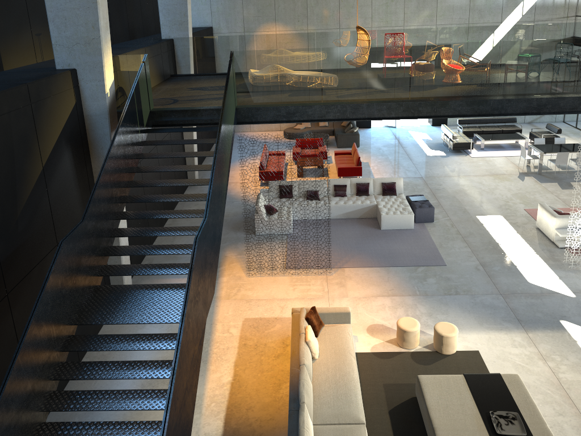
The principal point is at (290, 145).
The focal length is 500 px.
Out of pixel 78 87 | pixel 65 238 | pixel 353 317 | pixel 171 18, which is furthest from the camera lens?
pixel 171 18

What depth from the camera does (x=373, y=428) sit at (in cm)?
705

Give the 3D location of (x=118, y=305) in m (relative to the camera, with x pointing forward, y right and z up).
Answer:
(6.86, -2.37, -2.21)

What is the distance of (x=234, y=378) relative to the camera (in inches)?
319

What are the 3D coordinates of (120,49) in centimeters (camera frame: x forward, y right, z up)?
(1238, -424, 239)

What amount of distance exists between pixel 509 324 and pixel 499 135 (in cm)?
1184

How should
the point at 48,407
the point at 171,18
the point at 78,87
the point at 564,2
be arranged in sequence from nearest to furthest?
the point at 48,407
the point at 78,87
the point at 171,18
the point at 564,2

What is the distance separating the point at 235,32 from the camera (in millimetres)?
22046

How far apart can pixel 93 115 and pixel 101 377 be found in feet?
15.3

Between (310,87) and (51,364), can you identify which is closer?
(51,364)

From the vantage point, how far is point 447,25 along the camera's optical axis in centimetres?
2173

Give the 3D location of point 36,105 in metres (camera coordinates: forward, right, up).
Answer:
(7.44, -3.80, 0.60)

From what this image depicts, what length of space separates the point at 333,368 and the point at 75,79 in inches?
255

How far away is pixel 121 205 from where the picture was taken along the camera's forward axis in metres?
8.36

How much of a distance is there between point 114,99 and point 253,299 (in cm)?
484

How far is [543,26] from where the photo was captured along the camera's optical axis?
82.4 ft

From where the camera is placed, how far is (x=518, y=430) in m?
6.43

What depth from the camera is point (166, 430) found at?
15.5 ft

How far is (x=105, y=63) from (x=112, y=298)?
13.4 ft

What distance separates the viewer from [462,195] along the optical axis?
49.3 feet

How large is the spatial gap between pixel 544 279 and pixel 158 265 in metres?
8.03

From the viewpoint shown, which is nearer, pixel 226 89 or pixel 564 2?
pixel 226 89
